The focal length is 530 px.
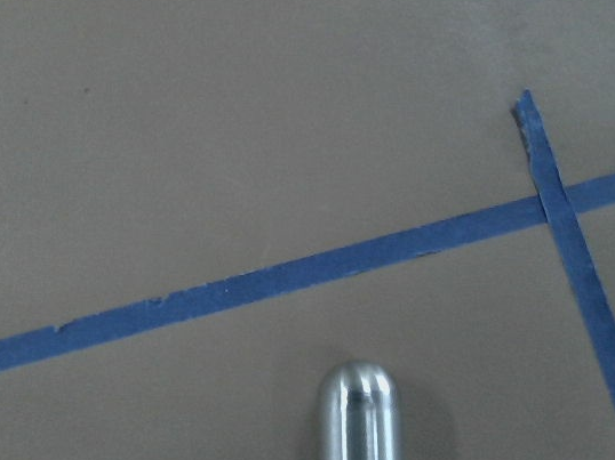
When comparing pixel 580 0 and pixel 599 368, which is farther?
pixel 580 0

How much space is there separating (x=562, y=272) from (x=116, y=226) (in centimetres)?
14.8

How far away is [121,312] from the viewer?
173 millimetres

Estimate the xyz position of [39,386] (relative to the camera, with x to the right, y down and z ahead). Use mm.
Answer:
(-84, 49, 169)

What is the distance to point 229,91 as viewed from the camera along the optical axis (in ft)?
0.616

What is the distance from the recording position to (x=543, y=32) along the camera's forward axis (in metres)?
0.190

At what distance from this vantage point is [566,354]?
0.166 metres

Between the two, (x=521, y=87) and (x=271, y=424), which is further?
(x=521, y=87)

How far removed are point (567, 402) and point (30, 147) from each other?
0.196 m

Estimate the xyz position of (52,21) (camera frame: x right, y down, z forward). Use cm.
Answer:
(-9.2, -7.5, 19.5)

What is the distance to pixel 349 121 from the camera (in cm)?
18.4

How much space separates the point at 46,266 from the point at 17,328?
21 mm

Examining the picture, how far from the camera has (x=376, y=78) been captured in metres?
0.187

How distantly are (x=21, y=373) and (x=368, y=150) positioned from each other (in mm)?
134

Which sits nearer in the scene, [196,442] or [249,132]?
[196,442]

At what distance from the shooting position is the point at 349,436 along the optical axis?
0.500 feet

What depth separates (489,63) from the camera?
0.188 meters

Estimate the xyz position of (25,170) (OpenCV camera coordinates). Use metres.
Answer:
(-0.095, -0.020, 0.184)

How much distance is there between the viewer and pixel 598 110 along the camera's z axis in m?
0.183

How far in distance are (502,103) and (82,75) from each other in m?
0.147
